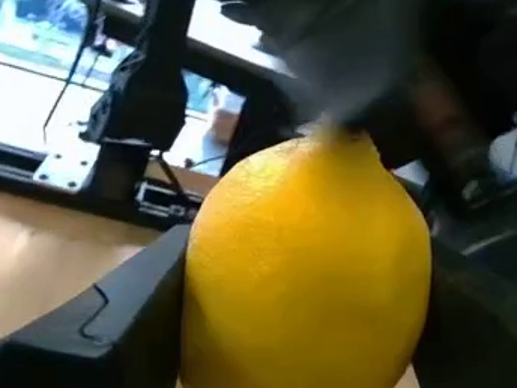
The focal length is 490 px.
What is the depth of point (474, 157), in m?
0.16
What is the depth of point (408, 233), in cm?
8.3
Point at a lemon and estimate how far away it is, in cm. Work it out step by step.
Position in the image: (307, 254)
Opposite edges: (186, 275), (428, 286)
Span in the image = sqrt((428 - 186)^2 + (286 - 275)^2) = 242 px
Real span: about 4.1 cm
Depth = focal length * real span / span in the image = 490 * 4.1 / 242 = 8.3 cm
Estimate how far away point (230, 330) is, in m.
0.08
